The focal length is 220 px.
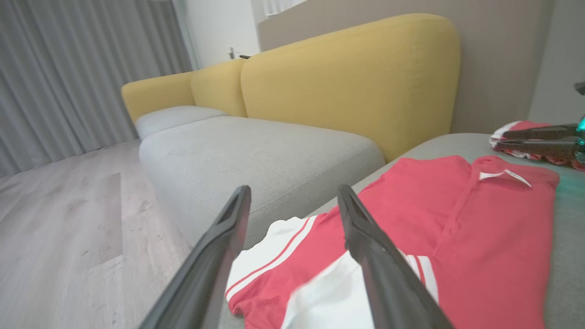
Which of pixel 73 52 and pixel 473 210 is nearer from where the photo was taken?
pixel 473 210

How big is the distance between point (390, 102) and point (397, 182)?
1.263 ft

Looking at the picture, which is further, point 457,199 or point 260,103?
point 260,103

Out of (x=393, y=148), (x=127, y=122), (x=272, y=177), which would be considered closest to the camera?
(x=272, y=177)

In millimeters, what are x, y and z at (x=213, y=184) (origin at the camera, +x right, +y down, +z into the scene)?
(-186, 24, 527)

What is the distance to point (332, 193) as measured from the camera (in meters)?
0.532

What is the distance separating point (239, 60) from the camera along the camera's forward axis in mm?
1464

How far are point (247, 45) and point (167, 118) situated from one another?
836mm

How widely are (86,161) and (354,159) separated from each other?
2.827m

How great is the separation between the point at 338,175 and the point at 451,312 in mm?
399

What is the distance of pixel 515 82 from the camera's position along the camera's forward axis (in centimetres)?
64.5

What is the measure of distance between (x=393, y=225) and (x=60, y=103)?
3508 mm

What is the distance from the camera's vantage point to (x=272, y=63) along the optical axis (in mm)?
1084

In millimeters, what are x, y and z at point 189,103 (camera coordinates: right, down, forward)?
(-1077, -741, 2317)

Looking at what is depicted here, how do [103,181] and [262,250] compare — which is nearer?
[262,250]

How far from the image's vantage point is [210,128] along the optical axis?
3.290ft

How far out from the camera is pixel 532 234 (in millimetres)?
223

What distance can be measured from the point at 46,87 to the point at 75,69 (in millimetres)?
341

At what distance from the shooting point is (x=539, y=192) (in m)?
0.284

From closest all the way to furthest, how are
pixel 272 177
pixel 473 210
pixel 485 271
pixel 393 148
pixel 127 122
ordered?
pixel 485 271 < pixel 473 210 < pixel 272 177 < pixel 393 148 < pixel 127 122

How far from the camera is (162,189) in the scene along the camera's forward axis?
2.462 ft

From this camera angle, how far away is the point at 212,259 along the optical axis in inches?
2.69

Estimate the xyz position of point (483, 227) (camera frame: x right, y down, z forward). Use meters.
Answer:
(0.215, 0.061, 0.244)
